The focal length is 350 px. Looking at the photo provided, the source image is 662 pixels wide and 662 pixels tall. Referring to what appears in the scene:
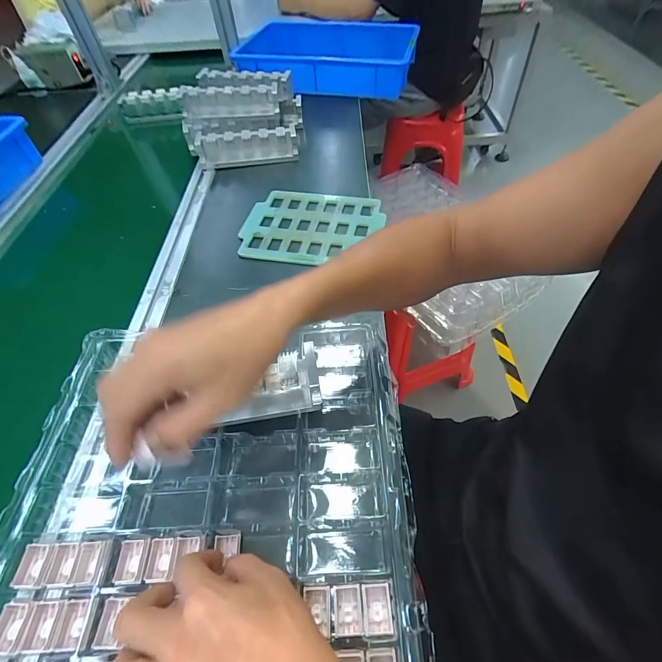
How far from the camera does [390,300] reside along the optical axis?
34.4cm

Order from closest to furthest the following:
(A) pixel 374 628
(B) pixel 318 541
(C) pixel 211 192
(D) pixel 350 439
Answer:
1. (A) pixel 374 628
2. (B) pixel 318 541
3. (D) pixel 350 439
4. (C) pixel 211 192

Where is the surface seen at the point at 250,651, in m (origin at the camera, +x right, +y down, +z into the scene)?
(-0.045, 0.182, 0.181)

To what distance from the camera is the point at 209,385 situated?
0.23m

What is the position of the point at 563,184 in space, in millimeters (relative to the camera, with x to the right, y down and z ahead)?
(178, -109, 270)

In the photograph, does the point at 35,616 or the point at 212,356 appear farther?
the point at 35,616

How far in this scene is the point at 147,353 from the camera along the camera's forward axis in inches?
8.40

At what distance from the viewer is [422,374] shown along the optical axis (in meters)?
1.04

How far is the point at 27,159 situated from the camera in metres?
0.75

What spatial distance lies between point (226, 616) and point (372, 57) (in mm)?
1318

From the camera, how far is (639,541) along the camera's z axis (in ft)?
0.64

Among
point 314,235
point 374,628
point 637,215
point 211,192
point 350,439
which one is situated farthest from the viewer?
point 211,192

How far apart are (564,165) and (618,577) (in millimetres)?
293

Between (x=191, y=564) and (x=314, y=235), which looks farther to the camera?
(x=314, y=235)

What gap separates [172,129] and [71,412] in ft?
2.71

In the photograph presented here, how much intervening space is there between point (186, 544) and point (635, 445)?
35.3 cm

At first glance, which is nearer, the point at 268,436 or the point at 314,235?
the point at 268,436

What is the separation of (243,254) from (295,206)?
0.480 ft

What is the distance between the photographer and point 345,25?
1.03 metres

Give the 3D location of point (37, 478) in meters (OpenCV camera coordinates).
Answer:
(-0.272, 0.139, 0.321)

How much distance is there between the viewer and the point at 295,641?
7.33 inches

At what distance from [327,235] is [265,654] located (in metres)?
0.51

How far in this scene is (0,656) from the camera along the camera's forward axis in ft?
0.82
